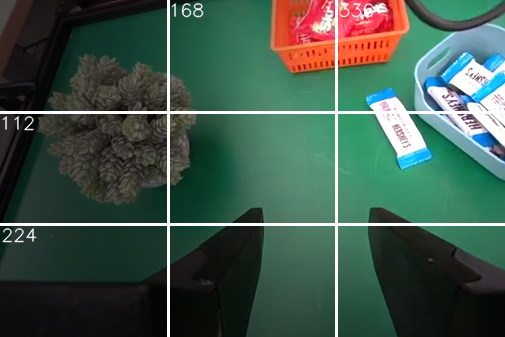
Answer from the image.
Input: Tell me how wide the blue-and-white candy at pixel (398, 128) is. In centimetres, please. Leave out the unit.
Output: 3.3
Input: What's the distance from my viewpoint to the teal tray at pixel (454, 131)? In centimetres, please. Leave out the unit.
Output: 29.9
